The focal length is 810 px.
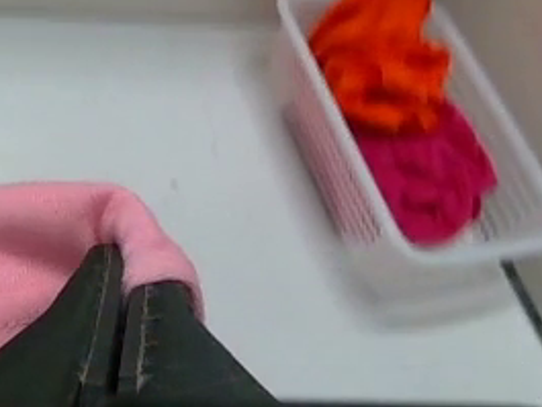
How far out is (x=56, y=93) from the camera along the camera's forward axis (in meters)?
0.778

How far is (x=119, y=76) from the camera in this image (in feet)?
2.728

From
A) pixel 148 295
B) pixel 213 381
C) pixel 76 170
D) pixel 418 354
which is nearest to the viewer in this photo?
pixel 213 381

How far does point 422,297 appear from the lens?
0.889 metres

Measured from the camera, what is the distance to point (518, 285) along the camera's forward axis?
102.6 cm

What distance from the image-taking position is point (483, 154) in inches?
38.41

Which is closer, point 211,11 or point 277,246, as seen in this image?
point 277,246

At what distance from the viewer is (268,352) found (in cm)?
75.1

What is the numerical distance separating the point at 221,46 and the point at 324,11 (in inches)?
5.56

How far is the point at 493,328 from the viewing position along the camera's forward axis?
92.0 centimetres

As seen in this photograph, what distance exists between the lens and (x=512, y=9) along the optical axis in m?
1.052

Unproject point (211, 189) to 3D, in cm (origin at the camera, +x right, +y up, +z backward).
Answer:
(-6.2, 1.5, -81.8)

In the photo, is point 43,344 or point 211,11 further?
point 211,11

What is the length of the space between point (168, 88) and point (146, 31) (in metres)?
0.081

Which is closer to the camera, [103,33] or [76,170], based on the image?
[76,170]

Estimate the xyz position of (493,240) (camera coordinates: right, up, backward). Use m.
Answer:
(0.256, -0.042, -0.982)

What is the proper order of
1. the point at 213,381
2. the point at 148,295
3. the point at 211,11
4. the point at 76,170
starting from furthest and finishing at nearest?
the point at 211,11
the point at 76,170
the point at 148,295
the point at 213,381

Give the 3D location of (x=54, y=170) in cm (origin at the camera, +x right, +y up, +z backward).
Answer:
(-20.3, 3.1, -73.1)

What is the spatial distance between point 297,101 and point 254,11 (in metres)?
0.176

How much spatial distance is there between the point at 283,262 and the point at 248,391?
0.732 m

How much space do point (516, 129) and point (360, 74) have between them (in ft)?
0.639

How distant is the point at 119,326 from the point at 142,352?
11 mm

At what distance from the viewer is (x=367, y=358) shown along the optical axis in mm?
805
